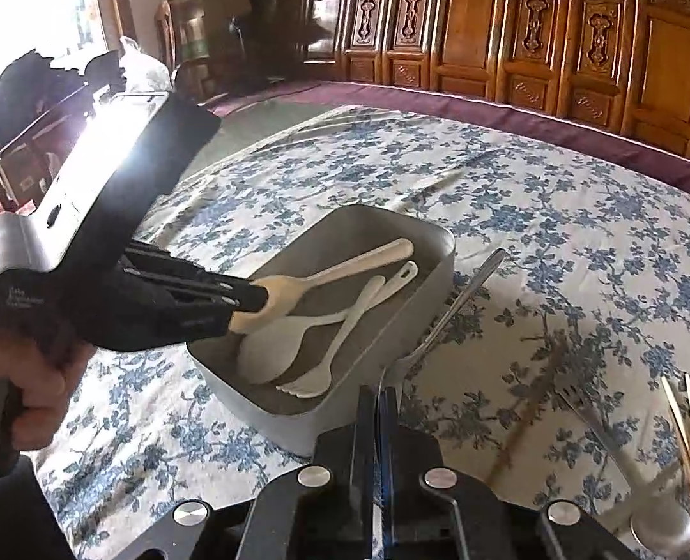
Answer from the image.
Input: Between pixel x=624, y=246 and pixel x=298, y=534, which is further from where the shot was taken?
Output: Probably pixel x=624, y=246.
Input: In this picture, how far from the camera is pixel x=500, y=30?
Output: It's about 1053 mm away.
Input: What is the range offset of pixel x=254, y=170 behind pixel x=100, y=513?
Output: It's 390 mm deeper.
Input: What is the true 3D distance from pixel x=500, y=30 to pixel x=254, y=170?
Output: I get 1040 mm.
Input: camera to pixel x=541, y=130 distance pls
Output: Maybe 919 mm.
